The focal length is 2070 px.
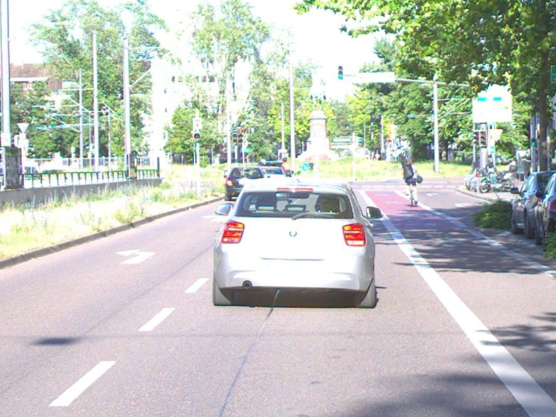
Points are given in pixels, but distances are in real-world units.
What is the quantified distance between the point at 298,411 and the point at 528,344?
6.02 meters

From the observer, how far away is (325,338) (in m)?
19.3

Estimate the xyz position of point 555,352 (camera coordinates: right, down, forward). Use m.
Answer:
(2.48, 1.28, 18.45)

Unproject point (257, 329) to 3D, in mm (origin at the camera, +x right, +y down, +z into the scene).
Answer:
(-201, 1189, 20566)

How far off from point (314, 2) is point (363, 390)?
20.7 metres

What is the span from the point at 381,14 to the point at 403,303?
28.4 ft

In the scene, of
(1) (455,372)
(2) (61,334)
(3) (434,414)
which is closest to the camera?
(3) (434,414)

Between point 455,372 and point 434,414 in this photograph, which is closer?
point 434,414

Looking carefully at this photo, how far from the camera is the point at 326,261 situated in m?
21.4

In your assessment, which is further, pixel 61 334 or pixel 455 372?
pixel 61 334

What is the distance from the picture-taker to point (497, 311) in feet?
77.9

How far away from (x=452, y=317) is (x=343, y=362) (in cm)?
574

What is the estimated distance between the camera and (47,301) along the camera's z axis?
79.3ft

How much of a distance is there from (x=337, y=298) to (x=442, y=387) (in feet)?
20.5

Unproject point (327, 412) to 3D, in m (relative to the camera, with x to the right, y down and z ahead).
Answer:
(0.32, 1.33, 13.60)

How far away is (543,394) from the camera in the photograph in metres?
14.8

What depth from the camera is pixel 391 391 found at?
1478cm

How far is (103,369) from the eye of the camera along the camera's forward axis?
1636cm

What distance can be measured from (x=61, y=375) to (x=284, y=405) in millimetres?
2576

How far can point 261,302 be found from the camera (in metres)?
22.0

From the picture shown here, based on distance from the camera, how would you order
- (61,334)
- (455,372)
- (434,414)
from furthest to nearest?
1. (61,334)
2. (455,372)
3. (434,414)

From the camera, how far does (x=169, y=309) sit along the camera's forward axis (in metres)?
23.3

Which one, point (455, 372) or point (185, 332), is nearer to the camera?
point (455, 372)
